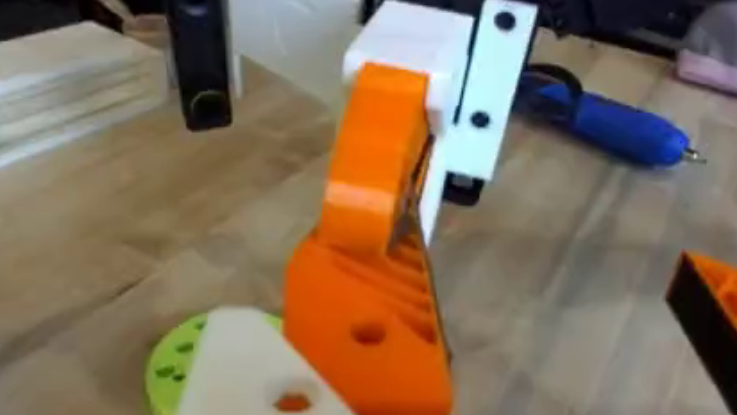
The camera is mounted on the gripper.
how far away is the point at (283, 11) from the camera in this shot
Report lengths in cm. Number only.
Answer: 31.1
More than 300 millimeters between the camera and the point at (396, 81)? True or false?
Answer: false
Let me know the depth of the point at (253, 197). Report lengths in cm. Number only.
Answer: 53.0
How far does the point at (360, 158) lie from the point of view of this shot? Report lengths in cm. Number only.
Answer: 14.9
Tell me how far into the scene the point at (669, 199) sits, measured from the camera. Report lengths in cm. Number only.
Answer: 58.5
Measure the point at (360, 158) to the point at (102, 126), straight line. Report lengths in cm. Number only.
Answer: 52.3
